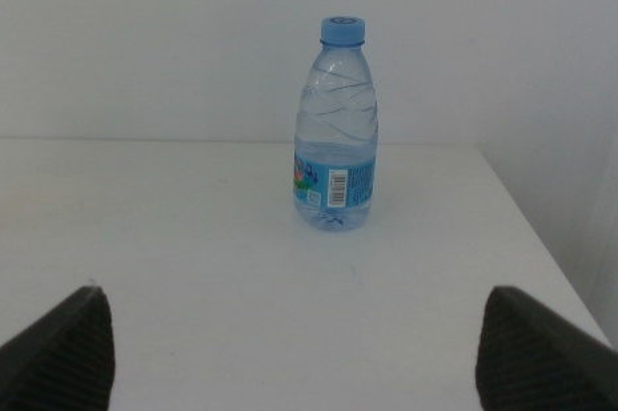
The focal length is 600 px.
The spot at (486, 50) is 10.6cm above the table.
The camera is 25.5cm above the table.
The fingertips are 17.4cm off the table.
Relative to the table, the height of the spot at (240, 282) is 0.0cm.
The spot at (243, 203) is 0.0cm above the table.
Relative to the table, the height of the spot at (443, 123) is 2.8cm.
